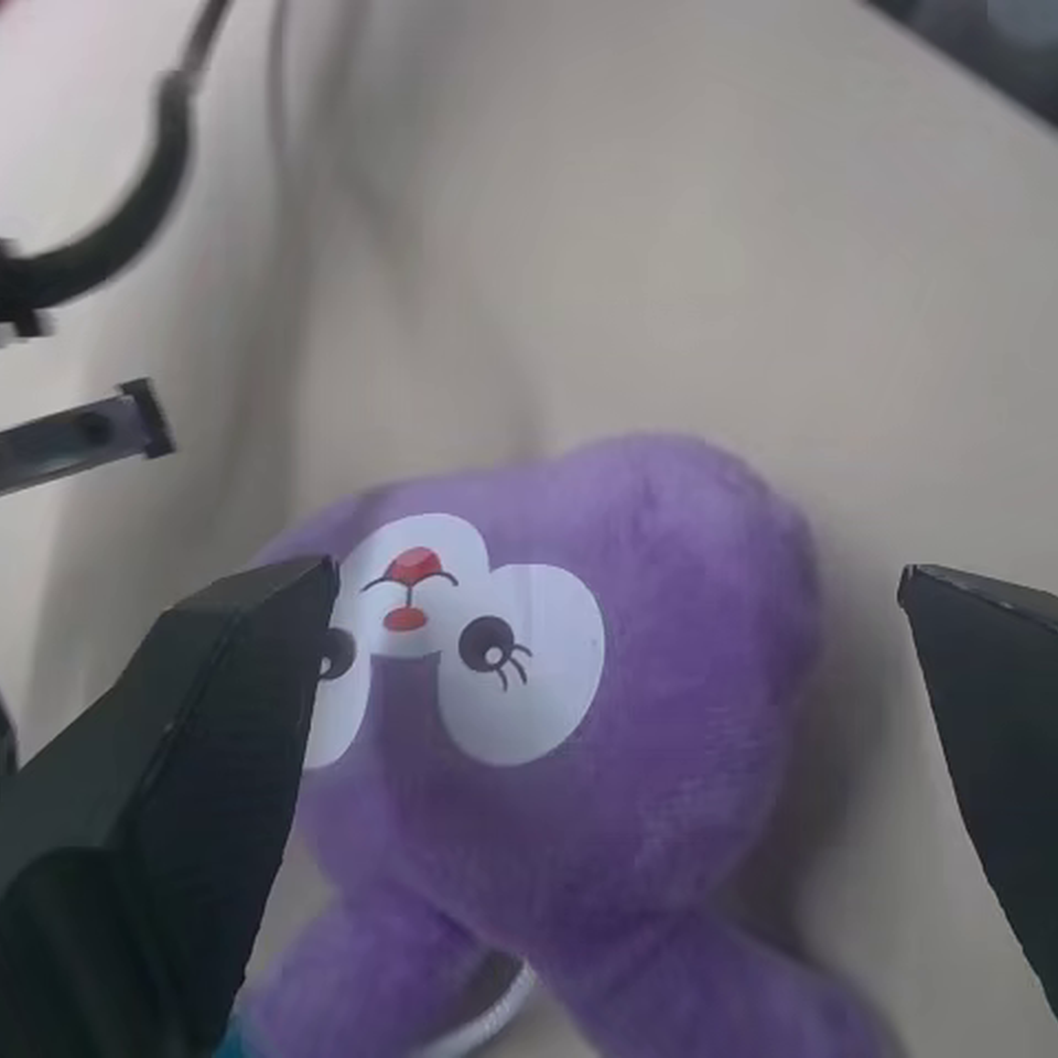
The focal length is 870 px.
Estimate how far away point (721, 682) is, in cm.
11.0
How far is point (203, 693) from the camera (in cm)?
6.7
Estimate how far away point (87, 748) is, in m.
0.062
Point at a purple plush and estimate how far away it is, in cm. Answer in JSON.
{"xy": [587, 750], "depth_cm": 11.1}
